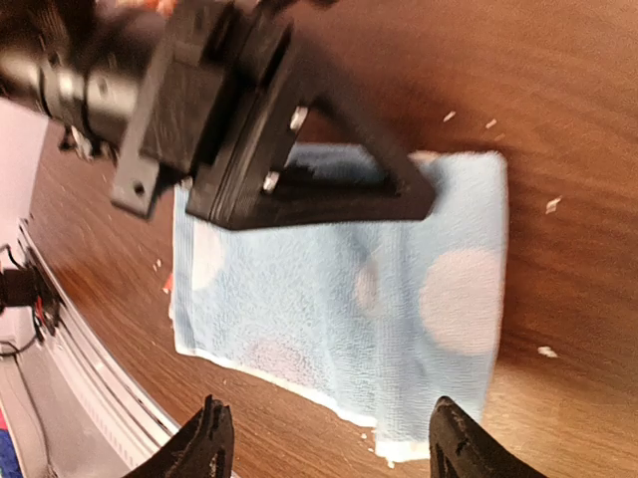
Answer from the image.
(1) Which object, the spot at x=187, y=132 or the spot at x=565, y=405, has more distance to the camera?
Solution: The spot at x=565, y=405.
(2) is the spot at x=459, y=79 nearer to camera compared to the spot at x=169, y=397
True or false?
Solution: True.
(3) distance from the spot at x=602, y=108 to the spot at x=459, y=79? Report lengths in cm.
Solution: 7.8 cm.
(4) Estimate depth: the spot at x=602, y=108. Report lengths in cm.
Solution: 11.9 cm.
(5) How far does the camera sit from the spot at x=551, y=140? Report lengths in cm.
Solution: 13.3 cm.
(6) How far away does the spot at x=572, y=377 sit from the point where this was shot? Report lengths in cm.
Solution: 12.1 cm.
